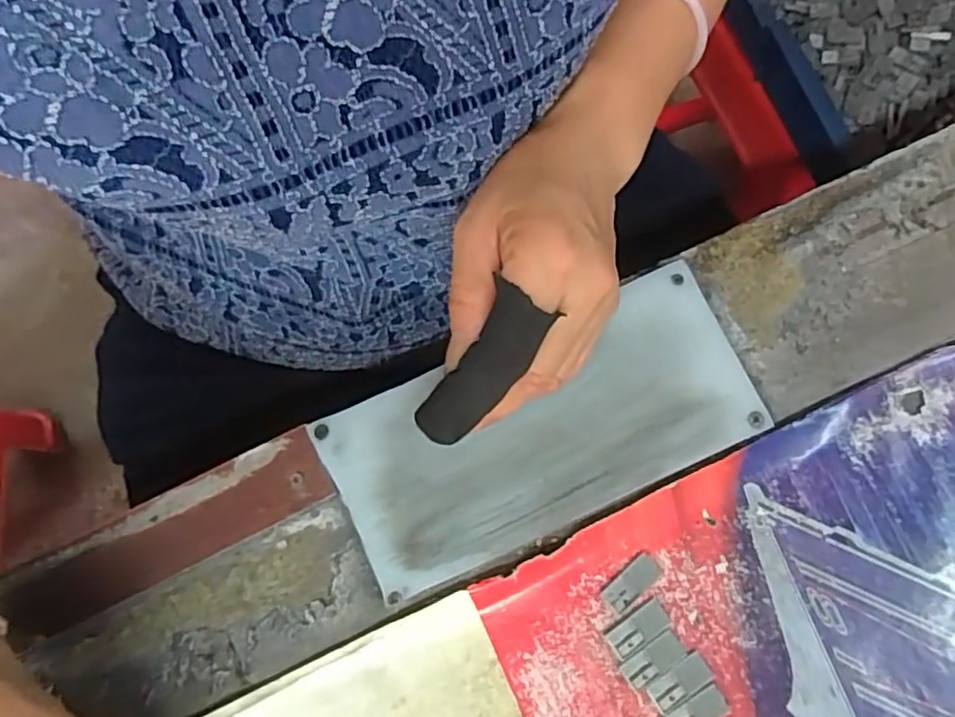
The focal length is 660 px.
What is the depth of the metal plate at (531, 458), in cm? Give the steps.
Edge pixels: (348, 517), (731, 343)
Physical span ~ 20.0 cm
Span in the image = sqrt((731 - 348)**2 + (517 - 343)**2) = 421 px
Distance = focal length * physical span / span in the image = 660 * 20.0 / 421 = 31.4 cm
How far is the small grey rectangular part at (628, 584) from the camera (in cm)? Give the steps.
Edge pixels: (607, 604), (655, 560)
Physical span ~ 3.0 cm
Span in the image = sqrt((655 - 607)**2 + (604 - 560)**2) = 65 px
Distance = focal length * physical span / span in the image = 660 * 3.0 / 65 = 30.5 cm
